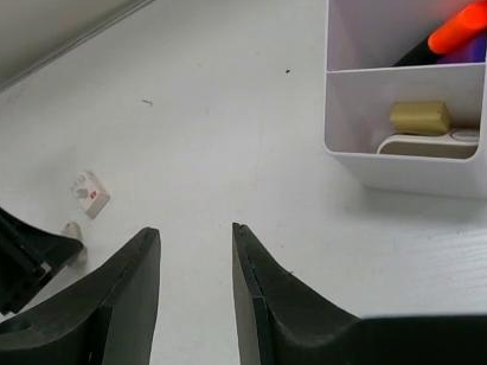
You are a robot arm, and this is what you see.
State the lateral offset of the orange cap with respect to the gripper tips. I need it in millimeters. Tell me briefly.
Answer:
Estimate: 152 mm to the right.
State the lateral offset of the small yellow rubber eraser at [429, 117] with respect to the gripper tips. I need it in millimeters. Tell me briefly.
Answer:
Estimate: 141 mm to the right.
Quick check: fingertips to the small yellow rubber eraser at [429, 117], along the approach axis, how far (millimeters)? Tell me briefly.
Answer:
131 mm more.
